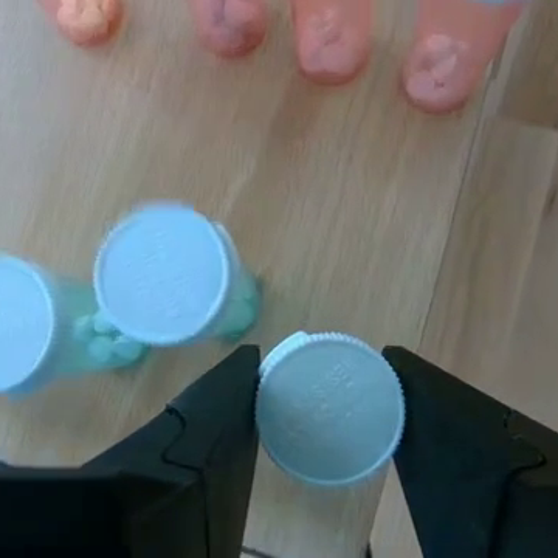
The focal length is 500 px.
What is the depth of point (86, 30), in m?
0.17
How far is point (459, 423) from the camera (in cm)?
7.2
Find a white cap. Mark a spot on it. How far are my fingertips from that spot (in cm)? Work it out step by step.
Where the fingertips would meet: at (330, 370), depth ≈ 11.0 cm
White cap: at (330, 397), depth ≈ 8.8 cm
Forward = object depth - fingertip depth = 8.8 - 11.0 = -2.2 cm
Right of the fingertips ≈ -0.2 cm
Down from the fingertips ≈ 0.1 cm
Total distance = √(forward² + right² + down²) = √((-2.2)² + (-0.2)² + 0.1²) = 2.2 cm
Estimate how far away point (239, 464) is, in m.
0.08
